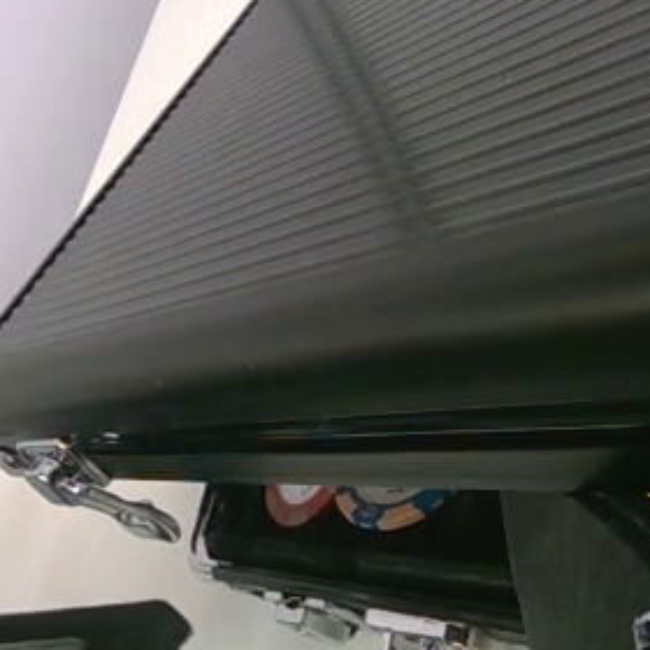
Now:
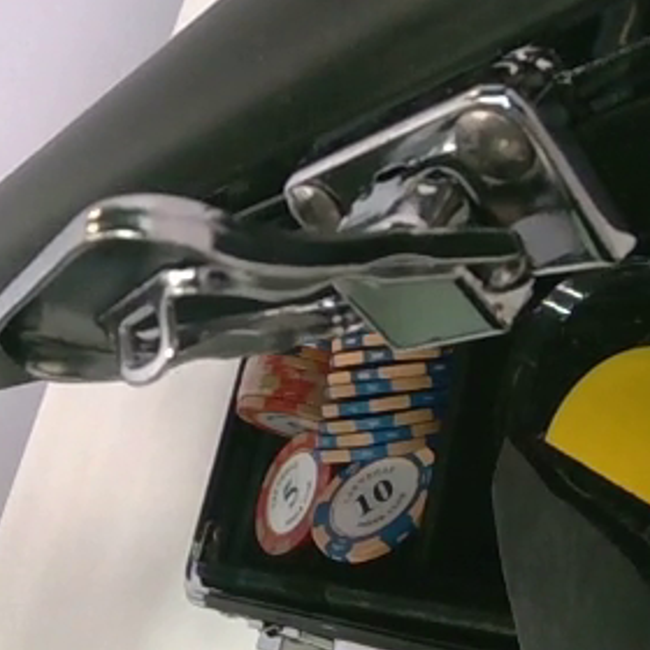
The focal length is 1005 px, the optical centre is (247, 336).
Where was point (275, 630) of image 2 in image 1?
[296, 601]
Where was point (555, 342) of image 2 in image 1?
hidden
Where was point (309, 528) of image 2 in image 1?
[331, 496]
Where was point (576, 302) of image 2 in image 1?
hidden
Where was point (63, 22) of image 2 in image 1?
out of view
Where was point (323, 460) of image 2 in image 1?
hidden
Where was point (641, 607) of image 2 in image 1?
on the gripper
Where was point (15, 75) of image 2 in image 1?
out of view
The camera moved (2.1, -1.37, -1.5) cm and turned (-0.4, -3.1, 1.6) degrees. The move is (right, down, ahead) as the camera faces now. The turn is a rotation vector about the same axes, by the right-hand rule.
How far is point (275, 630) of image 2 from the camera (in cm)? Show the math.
In image 1: (296, 601)
Lens distortion: small
With the camera's turn undone = (296, 601) rotated by (0.4, 3.1, -1.6) degrees = (358, 592)
Disparity in x = 358 - 275 = 83 px
Pixels from centre = 358 - 247 = 111 px
Depth = (focal length * move right - pixels from centre * move ahead) / disparity = (1005 * 2.1 - 111 * (-1.5)) / 83 = (2110.5 - (-166.5)) / 83 = 2277 / 83 = 27.4 cm
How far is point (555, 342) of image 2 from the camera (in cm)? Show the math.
In image 1: hidden, so can't triangulate
Estimated depth ~ 23.4 cm
